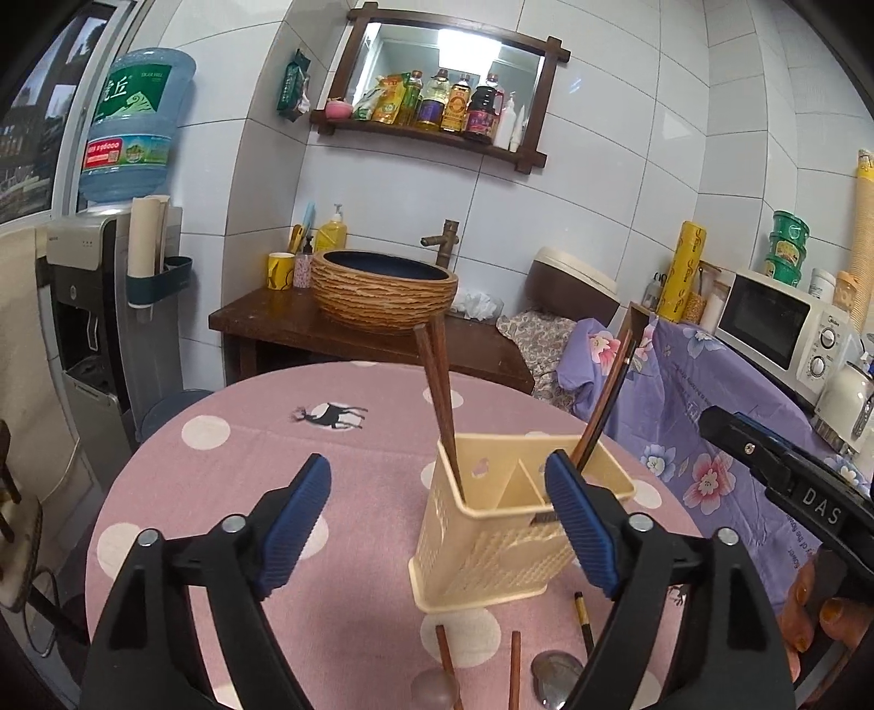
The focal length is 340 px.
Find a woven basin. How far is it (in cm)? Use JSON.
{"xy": [375, 291], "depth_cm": 68.2}
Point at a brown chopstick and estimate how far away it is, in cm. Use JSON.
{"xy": [441, 629], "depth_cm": 21.4}
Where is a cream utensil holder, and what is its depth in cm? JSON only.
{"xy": [492, 548], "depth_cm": 18.9}
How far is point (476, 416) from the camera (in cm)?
54.1
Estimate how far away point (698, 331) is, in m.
0.774
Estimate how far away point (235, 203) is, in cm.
63.6
